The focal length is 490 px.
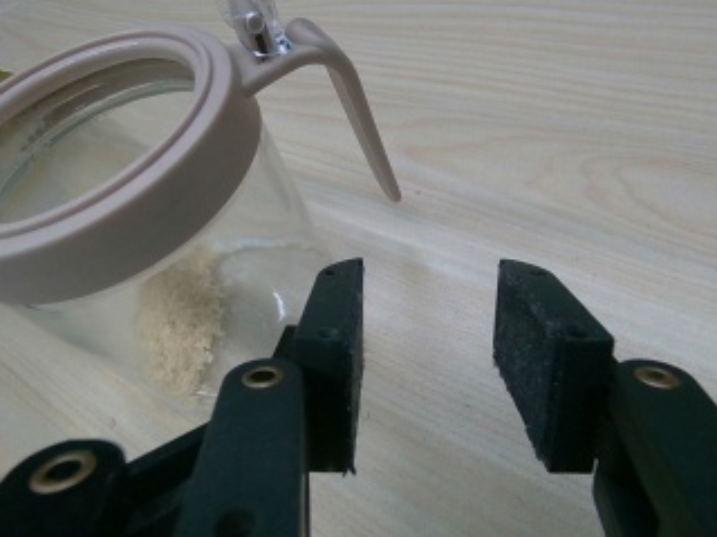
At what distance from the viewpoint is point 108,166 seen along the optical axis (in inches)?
5.74

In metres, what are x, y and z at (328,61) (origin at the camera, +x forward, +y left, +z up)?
(0.121, 0.007, 0.051)

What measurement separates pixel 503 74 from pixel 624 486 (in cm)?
21.2

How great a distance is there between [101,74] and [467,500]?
0.155 meters

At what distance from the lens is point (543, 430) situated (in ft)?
0.252

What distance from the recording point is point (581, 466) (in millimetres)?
77

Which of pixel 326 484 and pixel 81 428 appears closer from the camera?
pixel 326 484

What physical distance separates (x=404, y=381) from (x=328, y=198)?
9.3 cm

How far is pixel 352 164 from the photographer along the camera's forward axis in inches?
8.81

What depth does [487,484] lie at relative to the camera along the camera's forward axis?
13.3cm

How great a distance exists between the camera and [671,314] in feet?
0.479

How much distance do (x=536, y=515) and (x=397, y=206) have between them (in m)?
0.123

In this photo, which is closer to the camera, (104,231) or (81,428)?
(104,231)

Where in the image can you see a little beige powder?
(184, 330)

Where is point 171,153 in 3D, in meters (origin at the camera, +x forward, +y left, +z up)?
(0.097, 0.036, 0.023)

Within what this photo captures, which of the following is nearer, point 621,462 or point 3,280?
point 621,462

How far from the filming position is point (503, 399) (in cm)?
14.5

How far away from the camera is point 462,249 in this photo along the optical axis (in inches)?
7.11

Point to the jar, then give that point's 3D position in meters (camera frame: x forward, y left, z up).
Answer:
(117, 211), at (0.092, 0.044, 0.011)
